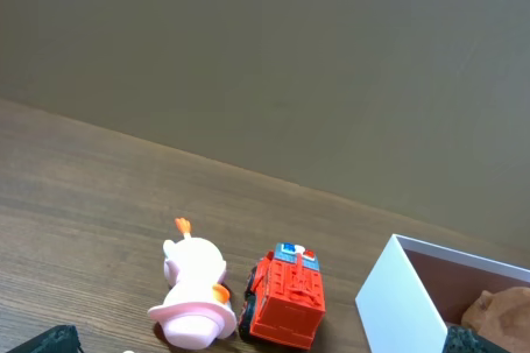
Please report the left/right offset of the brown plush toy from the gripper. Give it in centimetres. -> right: 23.6 centimetres
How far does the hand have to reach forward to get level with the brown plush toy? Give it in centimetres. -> 19.9 centimetres
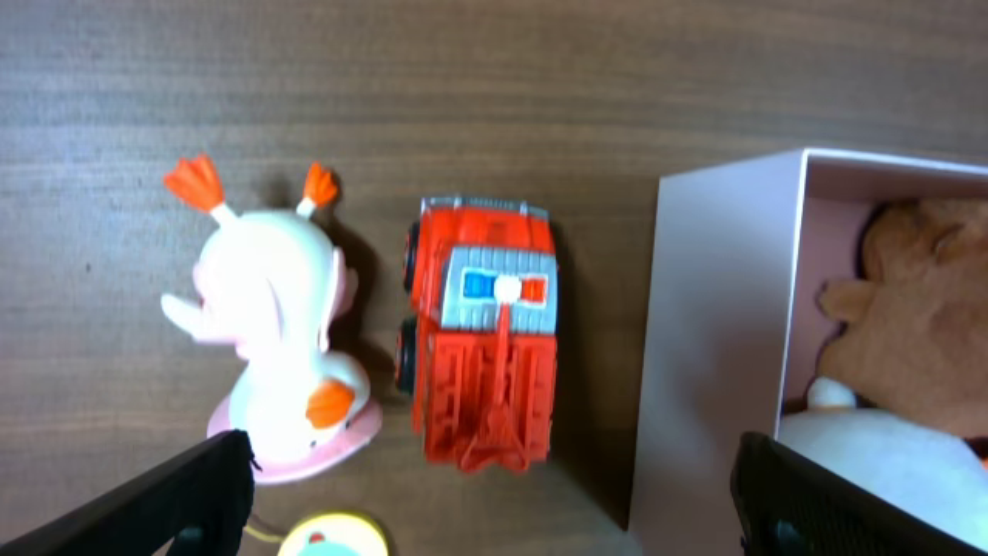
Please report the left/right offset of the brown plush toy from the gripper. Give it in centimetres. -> right: 19.6 centimetres
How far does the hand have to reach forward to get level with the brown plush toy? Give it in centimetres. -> 12.5 centimetres
